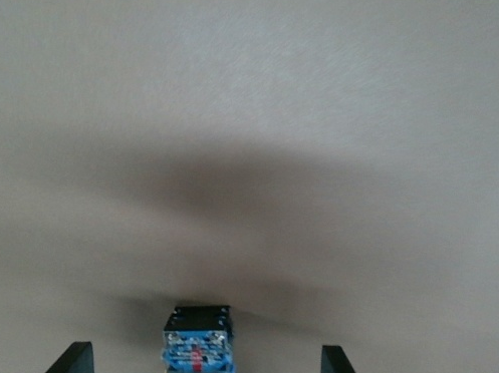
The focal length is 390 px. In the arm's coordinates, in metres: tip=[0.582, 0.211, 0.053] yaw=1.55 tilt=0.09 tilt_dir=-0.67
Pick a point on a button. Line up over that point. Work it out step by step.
Button: pixel (199, 356)
Where the gripper would land: (222, 298)
Offset right in the image ≈ -0.010 m
Offset up in the image ≈ -0.019 m
Image right, in the arm's axes = (cos(yaw), sin(yaw)) = (cos(1.55), sin(1.55)) = (0.021, 1.000)
Image up, in the arm's axes = (-sin(yaw), cos(yaw)) = (-1.000, 0.021)
Move = offset right · image right + offset up · image up = -0.010 · (0.021, 1.000) + (-0.019) · (-1.000, 0.021) = (0.019, -0.010) m
New position = tip + move = (0.582, 0.211) + (0.019, -0.010) = (0.601, 0.201) m
Distance to move = √(0.019² + (-0.010)²) = 0.021 m
Already lined up (within 0.02 m)? 0.021 ≥ 0.02, so no
